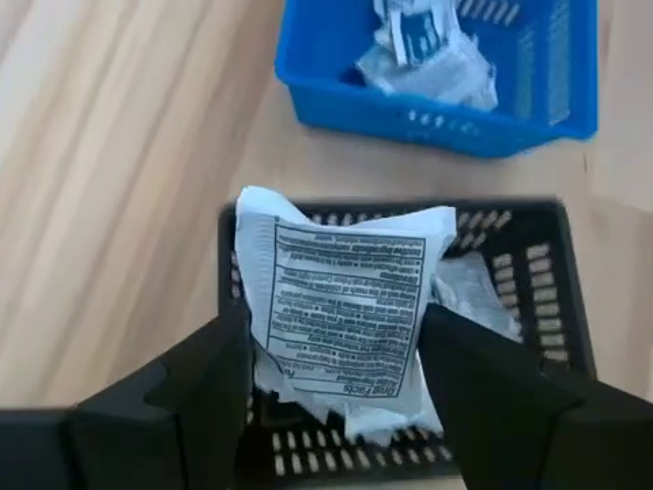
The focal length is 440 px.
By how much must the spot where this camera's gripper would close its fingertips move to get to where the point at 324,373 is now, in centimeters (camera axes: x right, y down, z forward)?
(-0.4, 1.3, 0.2)

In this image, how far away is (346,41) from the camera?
0.873 ft

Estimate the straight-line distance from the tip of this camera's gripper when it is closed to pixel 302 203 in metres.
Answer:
0.088

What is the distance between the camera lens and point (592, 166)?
0.277 m

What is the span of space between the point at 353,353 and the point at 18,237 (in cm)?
19.7

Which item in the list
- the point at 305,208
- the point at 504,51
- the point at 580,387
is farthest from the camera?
the point at 504,51

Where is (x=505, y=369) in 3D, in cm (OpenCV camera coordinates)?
(2.9, 2.0, 7.3)

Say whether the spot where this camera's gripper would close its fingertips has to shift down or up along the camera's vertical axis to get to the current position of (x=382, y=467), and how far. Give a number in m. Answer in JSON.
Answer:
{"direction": "down", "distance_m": 0.068}

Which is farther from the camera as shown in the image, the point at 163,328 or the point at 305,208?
the point at 163,328

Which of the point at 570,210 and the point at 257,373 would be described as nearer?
the point at 257,373

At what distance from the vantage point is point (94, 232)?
221mm

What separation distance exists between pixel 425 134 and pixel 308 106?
0.215 feet

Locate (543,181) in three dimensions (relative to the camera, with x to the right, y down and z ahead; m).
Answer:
(0.128, -0.038, 0.269)

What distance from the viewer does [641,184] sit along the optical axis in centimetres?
28.0

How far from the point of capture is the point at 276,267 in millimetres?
103

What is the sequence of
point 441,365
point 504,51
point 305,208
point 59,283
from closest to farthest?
point 441,365 → point 305,208 → point 59,283 → point 504,51

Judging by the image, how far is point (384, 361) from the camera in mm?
112

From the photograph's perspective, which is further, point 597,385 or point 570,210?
point 570,210

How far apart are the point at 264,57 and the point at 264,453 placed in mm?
213

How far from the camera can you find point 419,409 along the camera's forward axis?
11.8 cm

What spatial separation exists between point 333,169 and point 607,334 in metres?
0.179

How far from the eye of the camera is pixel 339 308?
107 millimetres

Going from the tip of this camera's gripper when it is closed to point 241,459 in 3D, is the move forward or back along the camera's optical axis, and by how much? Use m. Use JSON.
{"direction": "forward", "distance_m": 0.067}

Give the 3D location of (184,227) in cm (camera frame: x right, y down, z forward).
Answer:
(-7.6, -0.9, 22.9)

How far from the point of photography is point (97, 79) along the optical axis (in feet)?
0.784

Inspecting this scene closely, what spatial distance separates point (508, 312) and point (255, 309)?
0.539 ft

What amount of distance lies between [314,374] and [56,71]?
0.766 feet
